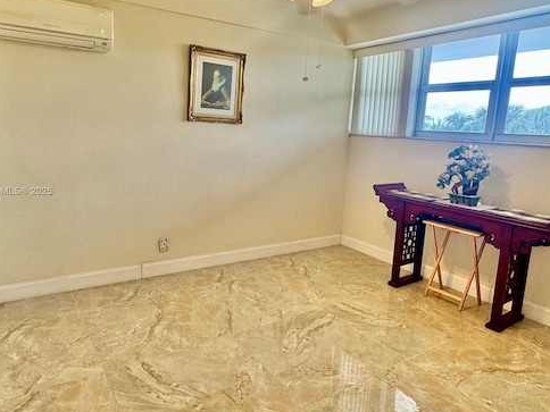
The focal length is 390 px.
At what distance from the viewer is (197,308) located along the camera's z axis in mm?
2818

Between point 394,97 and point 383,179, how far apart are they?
32.2 inches

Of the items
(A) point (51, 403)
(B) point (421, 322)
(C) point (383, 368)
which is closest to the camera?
(A) point (51, 403)

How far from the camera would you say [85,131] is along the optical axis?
2.85 meters

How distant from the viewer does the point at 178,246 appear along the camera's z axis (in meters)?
3.45

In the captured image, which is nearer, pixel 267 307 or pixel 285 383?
pixel 285 383

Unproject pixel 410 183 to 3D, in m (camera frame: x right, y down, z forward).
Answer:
(1.27, -0.22, 3.68)

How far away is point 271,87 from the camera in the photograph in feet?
12.0

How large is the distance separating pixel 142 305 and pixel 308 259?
1.75 metres

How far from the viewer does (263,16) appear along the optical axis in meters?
3.44

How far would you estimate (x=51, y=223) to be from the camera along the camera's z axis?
2849 millimetres

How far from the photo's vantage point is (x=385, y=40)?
3.63m

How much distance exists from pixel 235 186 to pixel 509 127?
2301 mm

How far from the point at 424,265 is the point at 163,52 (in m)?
2.91

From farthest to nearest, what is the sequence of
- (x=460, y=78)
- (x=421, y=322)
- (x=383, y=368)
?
(x=460, y=78), (x=421, y=322), (x=383, y=368)

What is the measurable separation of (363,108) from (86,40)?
2.69 meters

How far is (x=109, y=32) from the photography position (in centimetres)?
261

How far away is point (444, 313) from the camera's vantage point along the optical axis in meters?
2.89

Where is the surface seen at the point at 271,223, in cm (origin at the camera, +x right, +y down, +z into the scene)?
(-4, 17, 396)

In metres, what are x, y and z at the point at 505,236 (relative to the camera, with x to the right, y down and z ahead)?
(1.51, 0.20, 2.59)

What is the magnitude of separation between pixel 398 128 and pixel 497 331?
6.44ft

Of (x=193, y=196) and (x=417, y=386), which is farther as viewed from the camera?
(x=193, y=196)

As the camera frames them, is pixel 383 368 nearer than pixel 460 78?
Yes
